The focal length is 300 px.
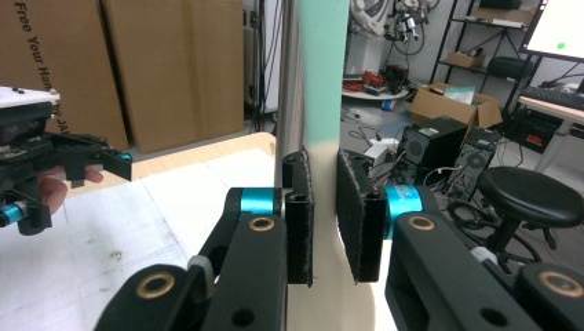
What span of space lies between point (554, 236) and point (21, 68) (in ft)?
8.787

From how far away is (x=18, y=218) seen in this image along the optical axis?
24.5 cm

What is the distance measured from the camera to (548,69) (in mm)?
2400

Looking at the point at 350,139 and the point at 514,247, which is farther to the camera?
the point at 350,139

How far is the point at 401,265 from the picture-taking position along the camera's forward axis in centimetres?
6.7

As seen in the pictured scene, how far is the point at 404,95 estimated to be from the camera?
311.4cm

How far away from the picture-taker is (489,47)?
2779mm

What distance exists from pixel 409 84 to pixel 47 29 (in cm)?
308.6

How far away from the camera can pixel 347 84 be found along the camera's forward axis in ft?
10.045

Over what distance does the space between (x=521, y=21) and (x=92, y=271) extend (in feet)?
10.864

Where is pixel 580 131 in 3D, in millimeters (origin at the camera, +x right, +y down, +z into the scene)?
(1548, -179, 1595)

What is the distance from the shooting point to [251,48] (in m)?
2.283

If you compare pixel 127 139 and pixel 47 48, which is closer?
pixel 47 48

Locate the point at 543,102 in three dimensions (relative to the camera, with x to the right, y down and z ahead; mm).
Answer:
(1047, -259, 1235)

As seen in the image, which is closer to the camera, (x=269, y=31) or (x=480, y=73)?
(x=269, y=31)

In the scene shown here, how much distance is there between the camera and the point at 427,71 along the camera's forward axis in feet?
10.602

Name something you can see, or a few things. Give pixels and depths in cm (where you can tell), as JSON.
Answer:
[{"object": "pole", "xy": [288, 90]}, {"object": "utensil", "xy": [324, 76], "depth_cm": 9.3}]

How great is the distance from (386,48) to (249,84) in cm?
187.3
